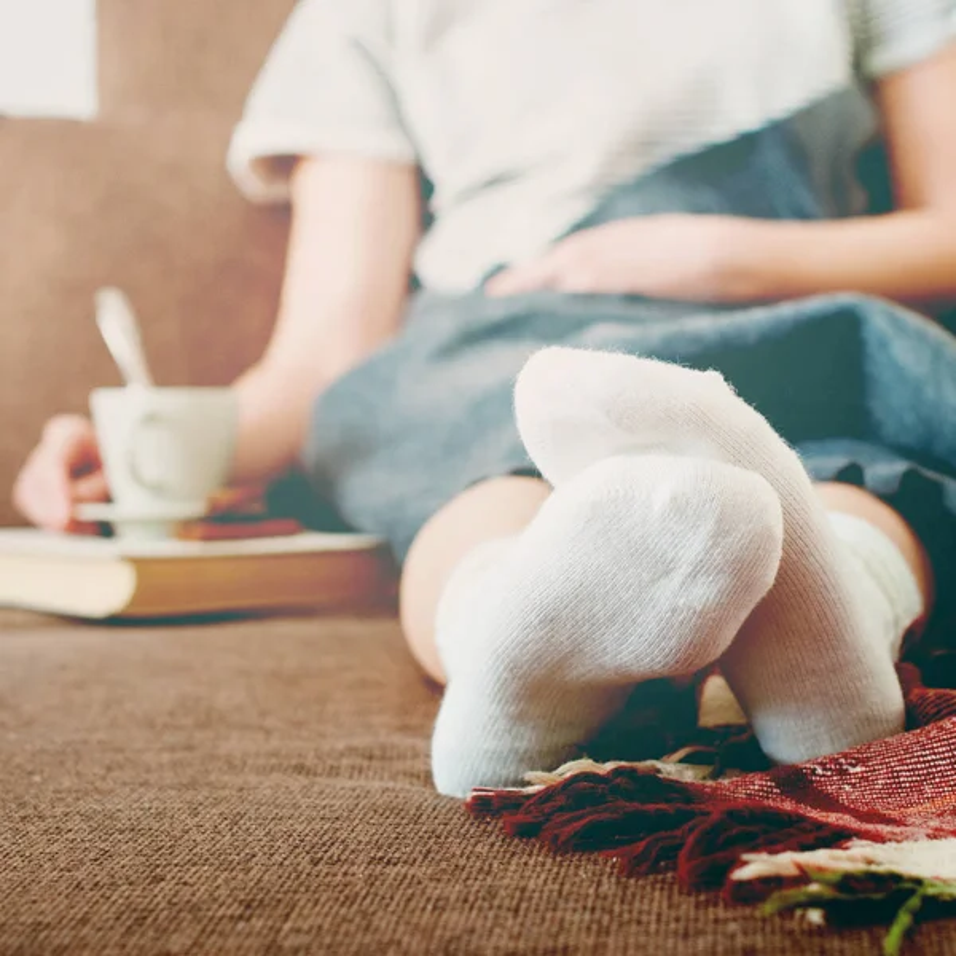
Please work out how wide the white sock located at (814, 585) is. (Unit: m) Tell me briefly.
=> Probably around 0.072 m.
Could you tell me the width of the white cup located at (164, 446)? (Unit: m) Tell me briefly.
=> Probably around 0.082 m.
